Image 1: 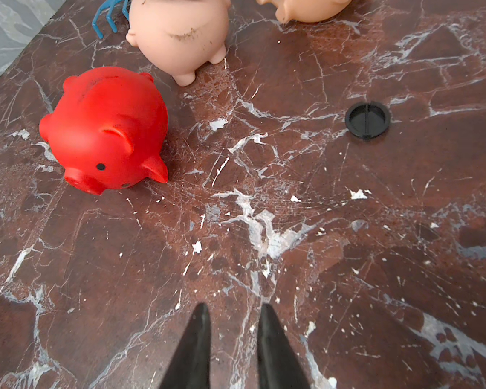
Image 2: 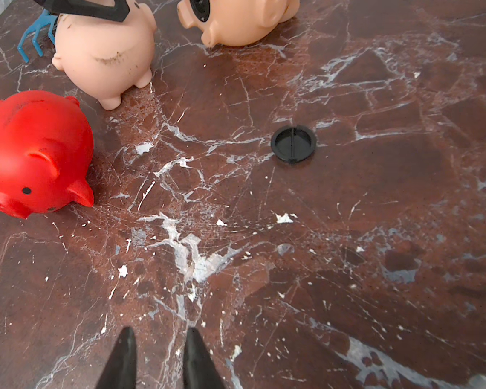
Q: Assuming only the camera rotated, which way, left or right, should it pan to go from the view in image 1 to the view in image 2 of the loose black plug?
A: right
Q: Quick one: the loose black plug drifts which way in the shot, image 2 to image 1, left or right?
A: right
